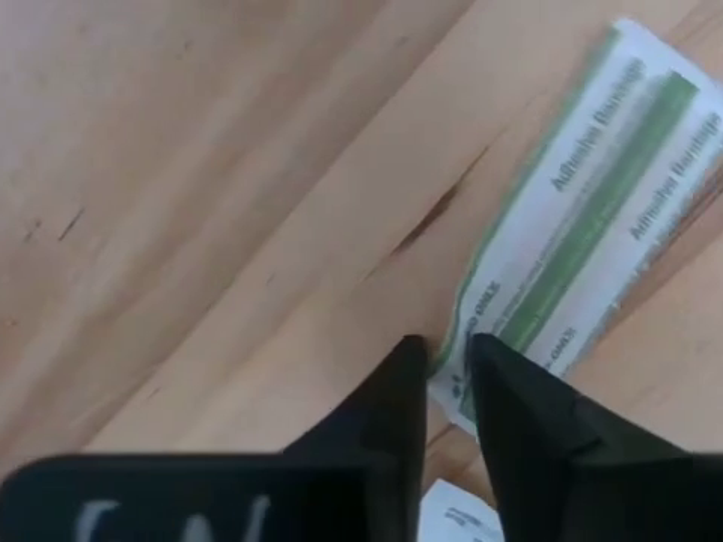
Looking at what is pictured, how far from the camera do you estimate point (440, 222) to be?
0.309 feet

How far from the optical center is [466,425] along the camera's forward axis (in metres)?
0.102

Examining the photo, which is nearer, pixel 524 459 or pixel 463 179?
pixel 524 459

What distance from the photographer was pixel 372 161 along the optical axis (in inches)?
3.65

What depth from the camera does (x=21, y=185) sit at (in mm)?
98

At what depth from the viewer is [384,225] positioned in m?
0.095

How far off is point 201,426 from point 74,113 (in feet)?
0.217

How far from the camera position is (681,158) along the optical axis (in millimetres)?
88

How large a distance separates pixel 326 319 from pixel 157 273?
0.113ft

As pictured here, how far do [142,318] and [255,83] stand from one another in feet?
0.169

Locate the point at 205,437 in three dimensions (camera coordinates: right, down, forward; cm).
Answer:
(-3.3, 3.6, 10.7)

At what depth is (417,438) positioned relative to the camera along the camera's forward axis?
7.7cm

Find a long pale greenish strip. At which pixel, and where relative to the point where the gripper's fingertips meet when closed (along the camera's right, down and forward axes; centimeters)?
(585,213), offset (2.3, -3.1, -1.6)

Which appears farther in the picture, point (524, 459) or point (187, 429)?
point (187, 429)

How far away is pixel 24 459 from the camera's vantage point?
0.111 m

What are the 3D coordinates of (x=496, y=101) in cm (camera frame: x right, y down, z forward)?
(2.5, -3.1, 8.9)

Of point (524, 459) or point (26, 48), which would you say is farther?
point (26, 48)

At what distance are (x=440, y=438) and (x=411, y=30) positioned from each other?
81mm
